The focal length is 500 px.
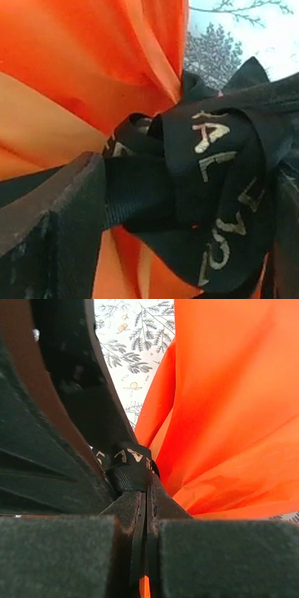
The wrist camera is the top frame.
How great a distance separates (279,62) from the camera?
312mm

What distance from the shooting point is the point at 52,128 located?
0.194 meters

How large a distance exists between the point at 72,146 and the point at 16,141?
22mm

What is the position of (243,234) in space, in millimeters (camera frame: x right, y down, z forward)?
(25, 22, 132)

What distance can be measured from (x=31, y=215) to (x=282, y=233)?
0.060 metres

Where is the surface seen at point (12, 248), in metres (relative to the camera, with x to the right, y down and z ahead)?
(-0.021, 0.015, 0.082)

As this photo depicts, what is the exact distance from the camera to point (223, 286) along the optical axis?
13.7 cm

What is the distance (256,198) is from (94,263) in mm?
49

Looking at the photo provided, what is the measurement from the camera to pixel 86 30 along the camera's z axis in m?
0.220

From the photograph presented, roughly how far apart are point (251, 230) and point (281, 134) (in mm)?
27

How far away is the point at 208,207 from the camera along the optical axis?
0.435ft

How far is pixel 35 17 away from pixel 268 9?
15.8 cm

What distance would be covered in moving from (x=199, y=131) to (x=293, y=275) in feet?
0.135

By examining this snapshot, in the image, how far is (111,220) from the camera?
150 millimetres

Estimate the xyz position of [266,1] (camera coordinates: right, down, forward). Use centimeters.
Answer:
(7.3, -9.2, 30.2)

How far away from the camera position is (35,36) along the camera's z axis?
0.211 meters

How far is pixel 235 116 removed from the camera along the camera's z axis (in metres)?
0.131

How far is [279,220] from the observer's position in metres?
0.126
